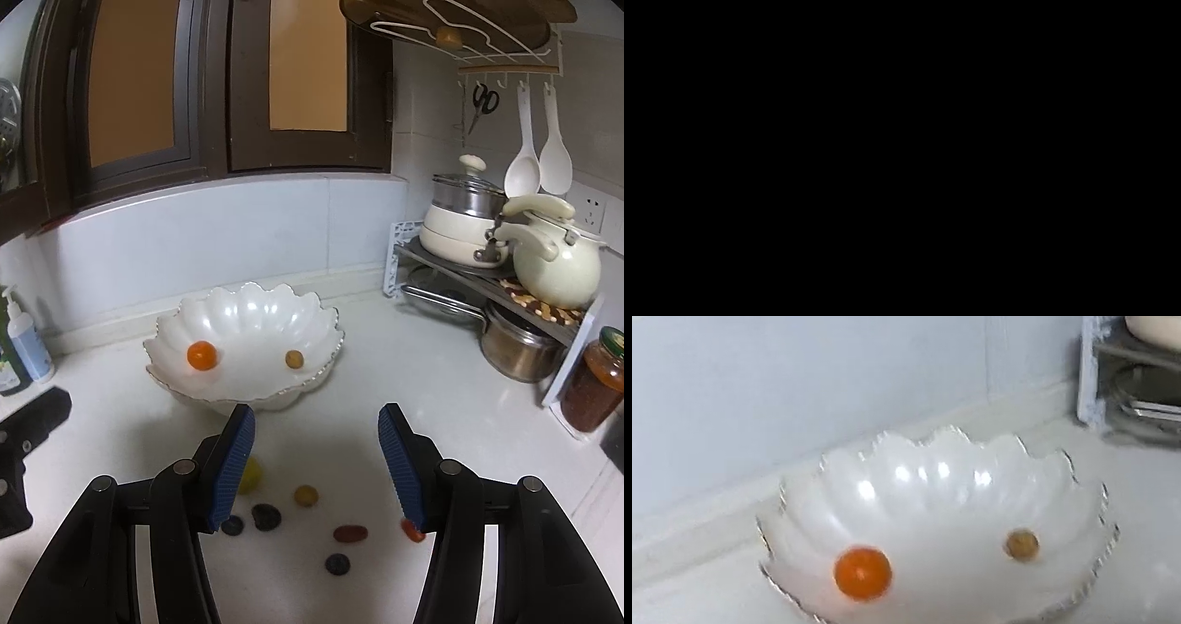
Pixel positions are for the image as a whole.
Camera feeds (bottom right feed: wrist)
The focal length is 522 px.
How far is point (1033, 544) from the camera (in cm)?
42.2
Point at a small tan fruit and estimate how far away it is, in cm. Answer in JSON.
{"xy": [1021, 544], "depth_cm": 42.1}
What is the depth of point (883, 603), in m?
0.401
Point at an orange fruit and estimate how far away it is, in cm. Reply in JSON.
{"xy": [862, 572], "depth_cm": 39.4}
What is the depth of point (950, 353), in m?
0.558
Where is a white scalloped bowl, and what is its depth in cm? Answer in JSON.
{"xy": [1036, 477], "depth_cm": 46.5}
